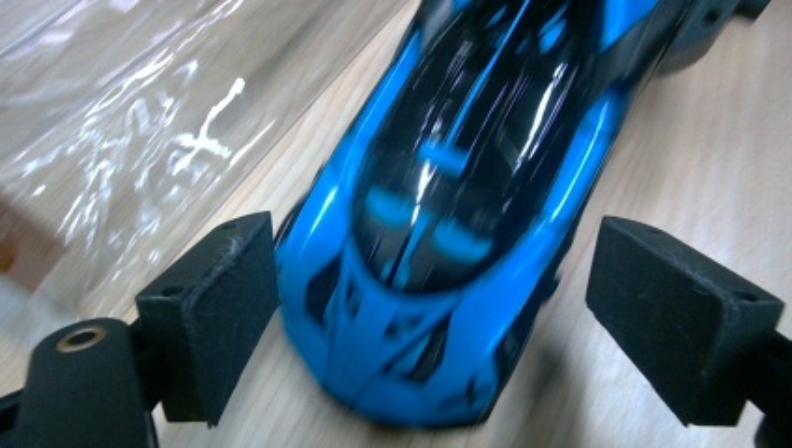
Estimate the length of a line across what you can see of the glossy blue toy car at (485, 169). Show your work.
Physical size ≈ 5.2 cm
Opposite edges: (371, 99), (575, 224)
Size in the image = √((575 - 371)² + (224 - 99)²) = 239 px
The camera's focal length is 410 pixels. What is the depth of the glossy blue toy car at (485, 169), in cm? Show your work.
Distance = focal length · physical size / size in the image = 410 · 5.2 / 239 = 8.9 cm
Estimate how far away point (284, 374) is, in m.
0.118
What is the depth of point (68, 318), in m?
0.135
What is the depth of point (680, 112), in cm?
15.0
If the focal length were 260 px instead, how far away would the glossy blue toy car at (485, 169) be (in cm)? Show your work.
Distance = focal length · physical size / size in the image = 260 · 5.2 / 239 = 5.7 cm
